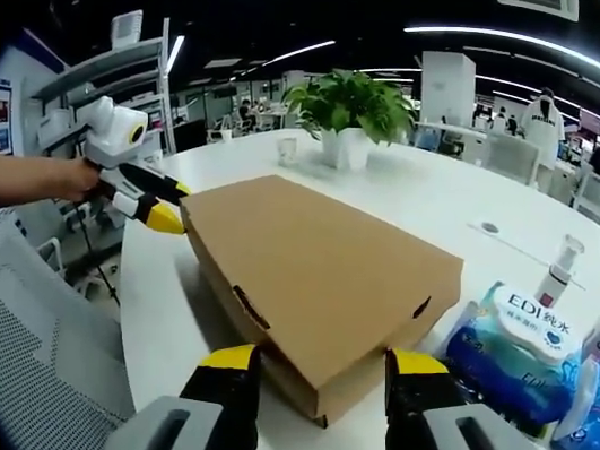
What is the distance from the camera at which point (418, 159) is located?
818mm

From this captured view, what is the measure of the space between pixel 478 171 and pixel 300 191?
0.863 metres

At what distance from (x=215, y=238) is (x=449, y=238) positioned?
1.172 feet

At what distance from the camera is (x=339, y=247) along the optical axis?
158 mm

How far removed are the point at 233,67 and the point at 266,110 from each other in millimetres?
1724

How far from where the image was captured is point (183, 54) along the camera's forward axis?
12.888 feet

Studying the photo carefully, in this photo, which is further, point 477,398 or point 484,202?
point 484,202

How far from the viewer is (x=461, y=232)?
1.179ft

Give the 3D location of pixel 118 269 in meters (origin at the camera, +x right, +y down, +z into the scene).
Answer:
(-1.536, 0.338, 1.551)

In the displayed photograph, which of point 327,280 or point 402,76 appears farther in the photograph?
point 402,76

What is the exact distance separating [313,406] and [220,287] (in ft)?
0.329

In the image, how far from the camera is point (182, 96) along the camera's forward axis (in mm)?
5567

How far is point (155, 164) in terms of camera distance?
113.7cm

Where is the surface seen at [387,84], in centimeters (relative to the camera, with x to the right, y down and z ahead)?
(23.5, -40.5, 56.1)

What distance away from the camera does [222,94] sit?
19.378ft

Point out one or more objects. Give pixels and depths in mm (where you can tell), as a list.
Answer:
- grey mesh chair (29, 344)
- potted plant (349, 106): 565 mm
- small spray bottle (561, 265)
- closed brown cardboard shoe box (311, 258): 149 mm

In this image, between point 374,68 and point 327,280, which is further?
point 374,68

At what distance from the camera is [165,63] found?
1.563 m
